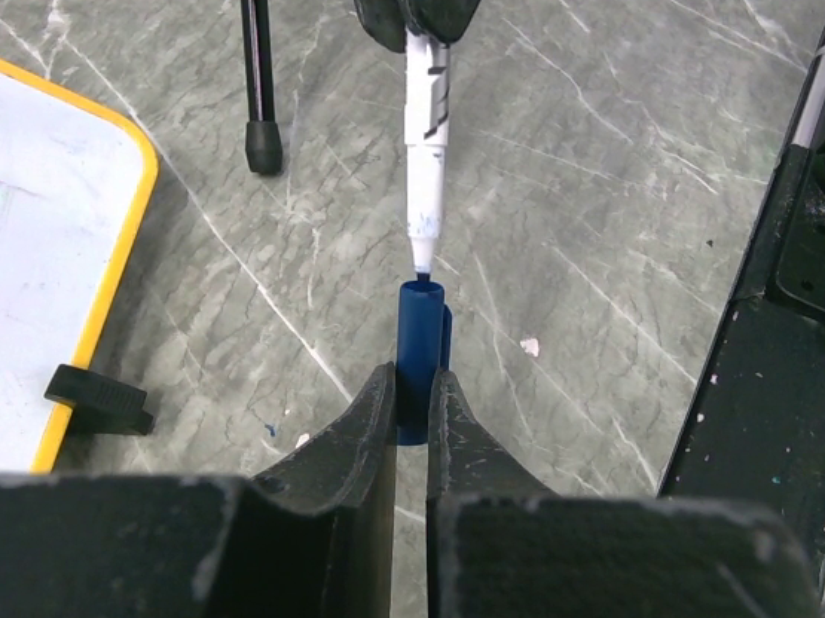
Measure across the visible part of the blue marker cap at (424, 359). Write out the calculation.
True span ≈ 1.3 cm
Opposite edges: (397, 358), (446, 361)
Span in the image = √((446 − 397)² + (361 − 358)²) = 49 px
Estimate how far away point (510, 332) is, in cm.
26.6
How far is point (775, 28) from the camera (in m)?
0.399
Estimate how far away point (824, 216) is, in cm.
29.7
